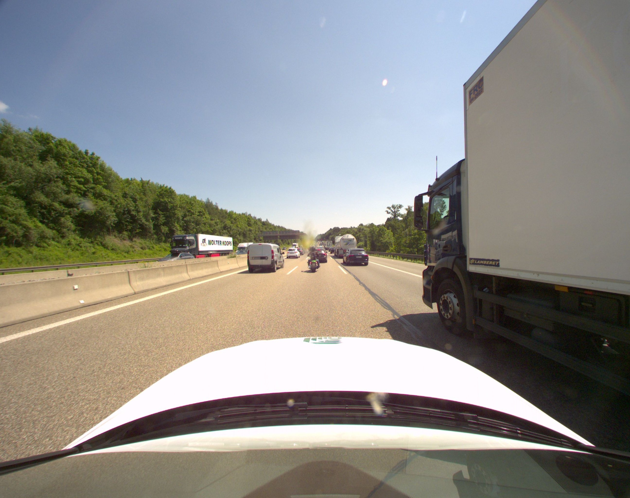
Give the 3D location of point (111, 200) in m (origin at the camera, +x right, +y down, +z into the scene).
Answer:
(-35.01, -7.81, 39.73)

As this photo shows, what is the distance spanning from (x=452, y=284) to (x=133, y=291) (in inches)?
382

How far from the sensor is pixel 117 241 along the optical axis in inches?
1645

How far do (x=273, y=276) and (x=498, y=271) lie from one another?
1111 centimetres

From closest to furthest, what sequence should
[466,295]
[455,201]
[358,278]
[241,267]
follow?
[466,295]
[455,201]
[358,278]
[241,267]

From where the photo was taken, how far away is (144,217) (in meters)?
48.6

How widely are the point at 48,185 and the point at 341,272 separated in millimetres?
42376

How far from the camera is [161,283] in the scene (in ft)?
31.5

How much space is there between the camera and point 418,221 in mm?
4693

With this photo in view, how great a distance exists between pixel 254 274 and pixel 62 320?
9.18m

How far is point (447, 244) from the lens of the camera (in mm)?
4313

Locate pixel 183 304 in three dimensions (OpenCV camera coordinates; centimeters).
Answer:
(-378, 156, 655)

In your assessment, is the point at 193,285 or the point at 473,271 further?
the point at 193,285

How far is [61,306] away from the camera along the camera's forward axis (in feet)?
19.4

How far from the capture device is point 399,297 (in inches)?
281

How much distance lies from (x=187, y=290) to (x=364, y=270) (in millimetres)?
10500

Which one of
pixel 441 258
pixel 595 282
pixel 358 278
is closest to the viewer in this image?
pixel 595 282

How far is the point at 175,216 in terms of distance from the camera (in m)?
54.9

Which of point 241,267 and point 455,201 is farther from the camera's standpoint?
point 241,267

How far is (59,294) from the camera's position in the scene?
19.6 ft

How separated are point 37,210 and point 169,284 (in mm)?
35842

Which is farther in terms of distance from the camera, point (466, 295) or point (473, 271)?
point (466, 295)

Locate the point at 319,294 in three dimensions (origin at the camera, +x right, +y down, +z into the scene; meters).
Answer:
(0.00, 1.51, 7.75)
